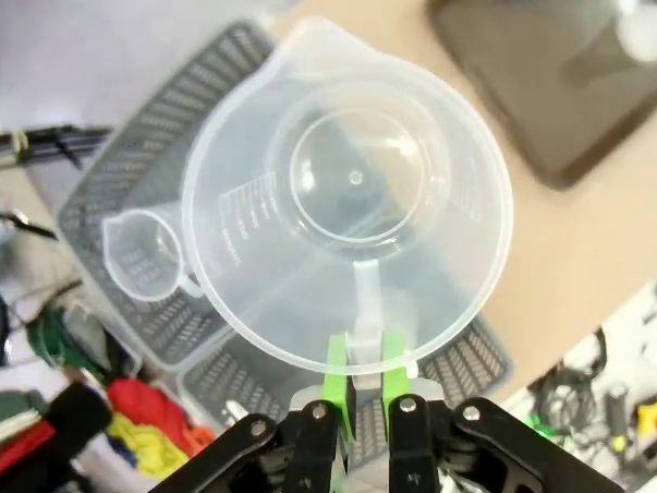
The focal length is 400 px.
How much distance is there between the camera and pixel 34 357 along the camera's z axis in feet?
5.201

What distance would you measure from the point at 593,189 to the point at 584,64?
0.166 m

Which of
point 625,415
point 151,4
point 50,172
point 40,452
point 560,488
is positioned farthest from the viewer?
point 50,172

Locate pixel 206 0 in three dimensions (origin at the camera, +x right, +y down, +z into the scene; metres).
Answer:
(-0.471, -0.946, 1.270)

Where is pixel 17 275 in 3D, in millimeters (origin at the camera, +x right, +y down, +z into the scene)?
(-1548, 137, 1537)

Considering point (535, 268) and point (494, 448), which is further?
point (535, 268)

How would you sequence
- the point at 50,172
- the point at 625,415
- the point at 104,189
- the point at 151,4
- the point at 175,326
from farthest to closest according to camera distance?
the point at 50,172 > the point at 151,4 > the point at 625,415 > the point at 175,326 > the point at 104,189

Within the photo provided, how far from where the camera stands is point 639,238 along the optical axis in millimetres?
447

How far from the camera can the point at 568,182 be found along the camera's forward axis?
415 mm

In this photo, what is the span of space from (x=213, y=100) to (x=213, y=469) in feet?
1.413

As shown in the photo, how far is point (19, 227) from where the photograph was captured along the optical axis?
854mm

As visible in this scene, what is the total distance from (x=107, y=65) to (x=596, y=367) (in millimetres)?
1890

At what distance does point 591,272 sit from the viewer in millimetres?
464

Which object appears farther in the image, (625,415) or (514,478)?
(625,415)

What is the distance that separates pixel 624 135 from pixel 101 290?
2.145 ft

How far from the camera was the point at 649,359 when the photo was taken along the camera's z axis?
2.042 feet

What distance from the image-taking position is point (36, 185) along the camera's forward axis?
143.8 cm

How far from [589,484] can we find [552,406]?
734 millimetres

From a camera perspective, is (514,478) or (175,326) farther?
(175,326)

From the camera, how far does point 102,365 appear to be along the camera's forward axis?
1395 mm

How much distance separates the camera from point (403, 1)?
40.6cm

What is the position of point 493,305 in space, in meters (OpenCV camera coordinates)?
(0.216, 0.078, 0.485)

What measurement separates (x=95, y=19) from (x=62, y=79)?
0.989 feet
